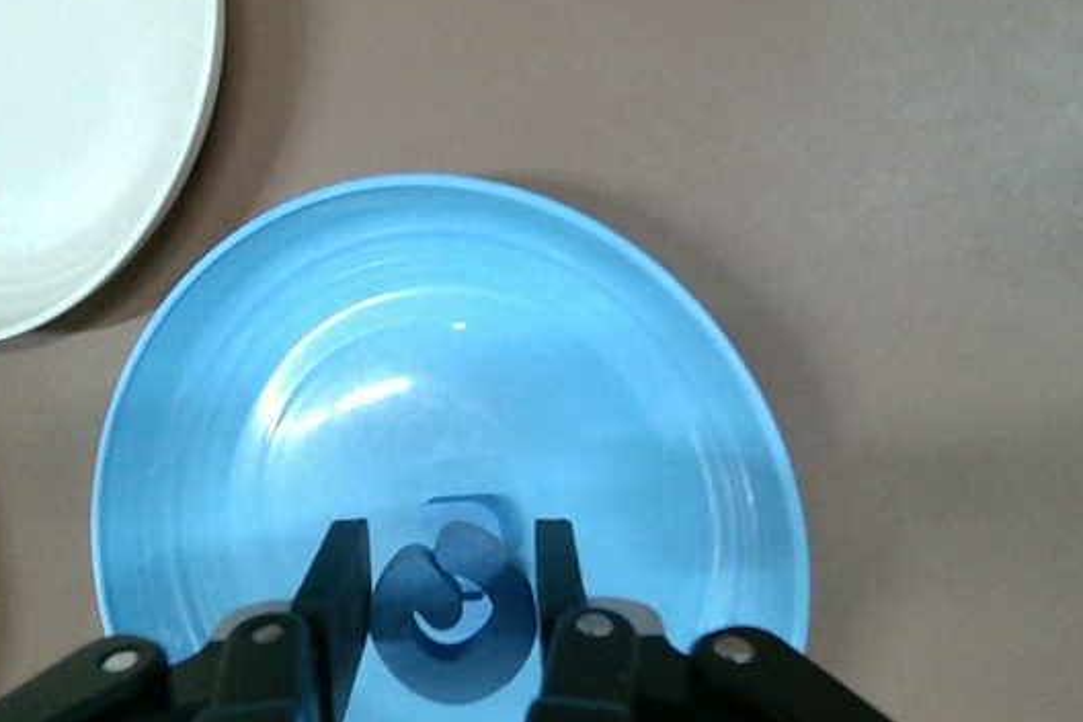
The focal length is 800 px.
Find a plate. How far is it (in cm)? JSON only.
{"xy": [419, 353], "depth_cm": 23.0}
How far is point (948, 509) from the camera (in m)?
0.200
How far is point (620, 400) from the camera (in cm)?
21.2
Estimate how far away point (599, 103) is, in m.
0.225
